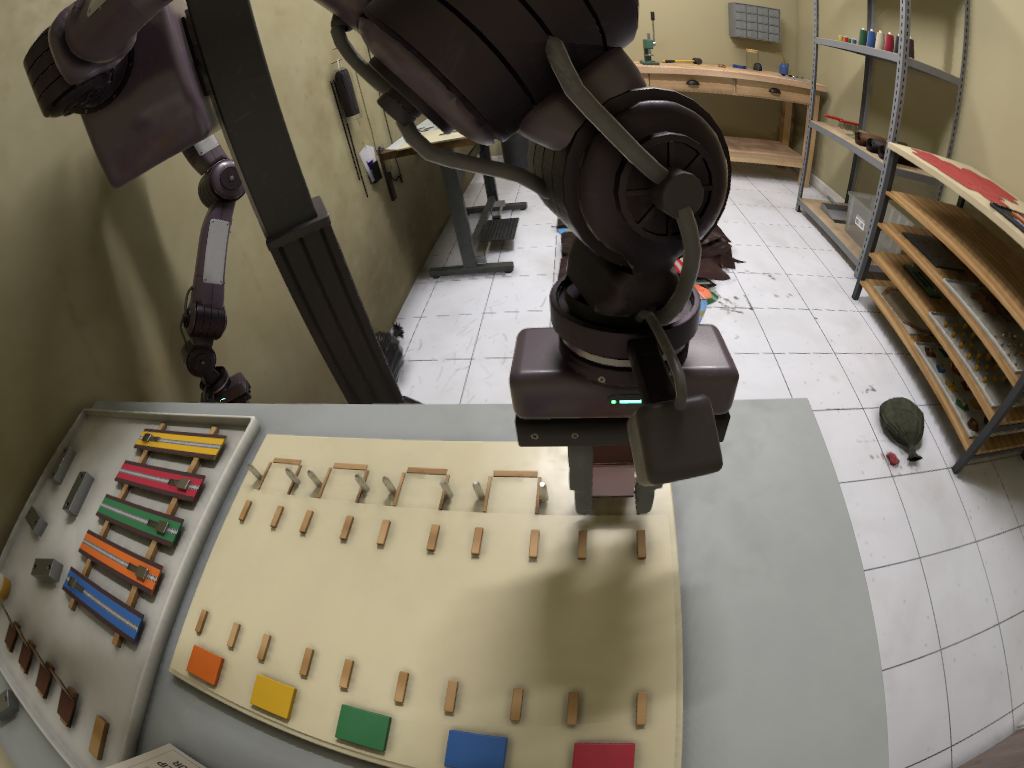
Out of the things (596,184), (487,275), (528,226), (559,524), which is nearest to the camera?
(596,184)

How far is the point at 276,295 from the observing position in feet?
3.823

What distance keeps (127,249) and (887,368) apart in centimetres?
250.3

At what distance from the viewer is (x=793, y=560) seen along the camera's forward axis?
262 mm

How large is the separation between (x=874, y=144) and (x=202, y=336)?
2.778m

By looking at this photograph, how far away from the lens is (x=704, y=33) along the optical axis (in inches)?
96.21

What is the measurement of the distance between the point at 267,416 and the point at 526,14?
48.7 cm

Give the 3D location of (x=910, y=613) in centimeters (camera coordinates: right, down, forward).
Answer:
(112.4, 64.7, 73.7)

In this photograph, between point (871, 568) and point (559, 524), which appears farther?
point (871, 568)

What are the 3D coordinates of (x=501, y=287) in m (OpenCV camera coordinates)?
(-0.051, -0.468, 2.083)

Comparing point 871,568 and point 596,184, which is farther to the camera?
point 871,568

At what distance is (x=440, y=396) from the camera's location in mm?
1612

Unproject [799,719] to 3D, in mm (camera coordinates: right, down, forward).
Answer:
(188, 219, 180)

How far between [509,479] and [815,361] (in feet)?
5.435

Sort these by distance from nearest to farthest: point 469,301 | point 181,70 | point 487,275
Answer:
point 181,70, point 469,301, point 487,275

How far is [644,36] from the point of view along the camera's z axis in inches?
101.20

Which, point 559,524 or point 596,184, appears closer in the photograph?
point 596,184

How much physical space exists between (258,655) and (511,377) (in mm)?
284

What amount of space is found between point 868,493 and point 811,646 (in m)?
1.249

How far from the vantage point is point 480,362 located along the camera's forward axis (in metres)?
1.715

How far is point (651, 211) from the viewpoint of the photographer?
5.08 inches

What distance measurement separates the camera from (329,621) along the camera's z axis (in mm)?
268

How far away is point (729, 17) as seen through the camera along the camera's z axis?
227.1cm
